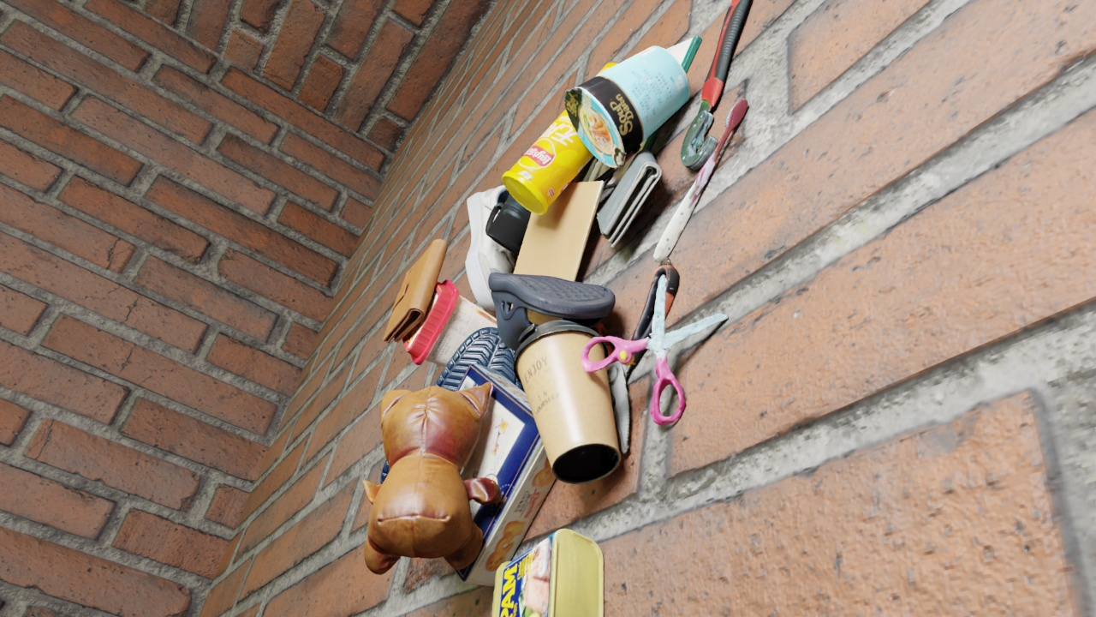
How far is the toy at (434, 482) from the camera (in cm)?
79.2
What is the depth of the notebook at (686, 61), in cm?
104.6
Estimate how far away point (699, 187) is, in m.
0.795
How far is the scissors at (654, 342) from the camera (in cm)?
67.2
